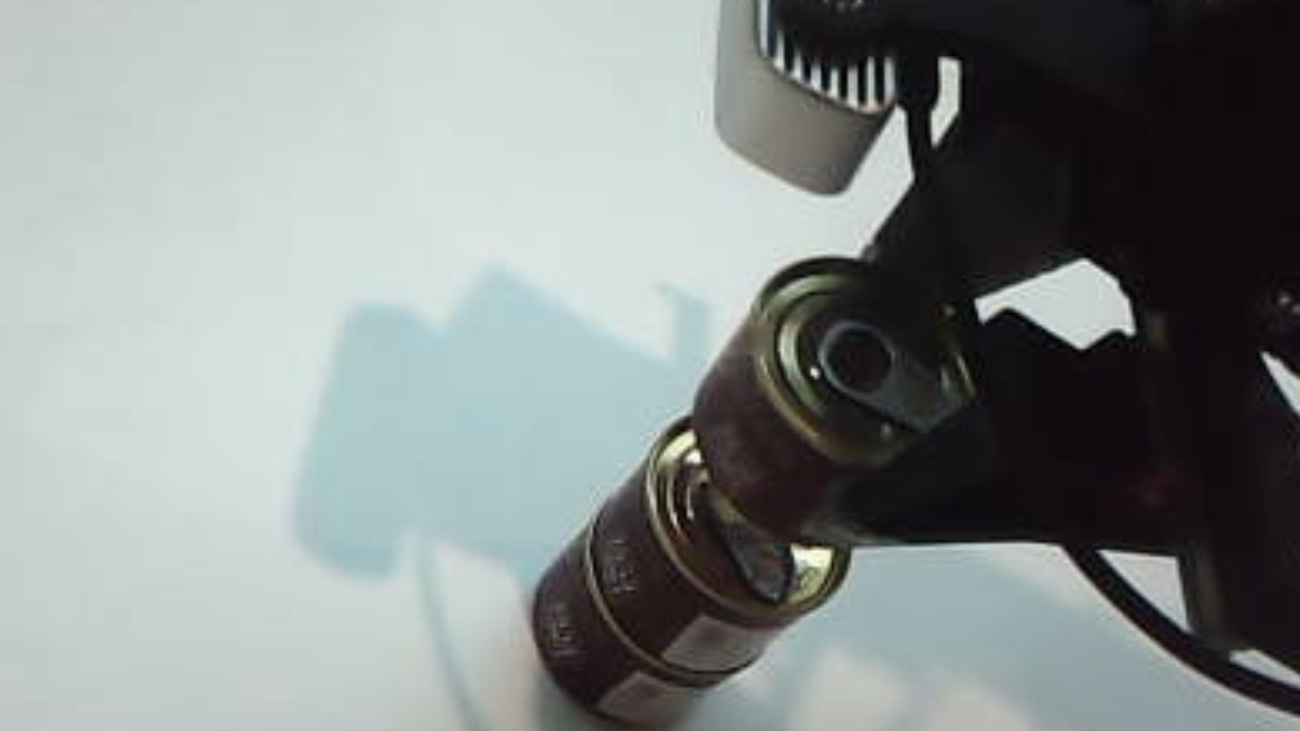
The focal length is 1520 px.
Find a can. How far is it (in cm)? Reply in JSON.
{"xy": [835, 370], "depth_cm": 31.0}
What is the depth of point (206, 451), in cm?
38.7
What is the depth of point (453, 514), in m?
0.406
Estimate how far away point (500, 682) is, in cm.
38.3
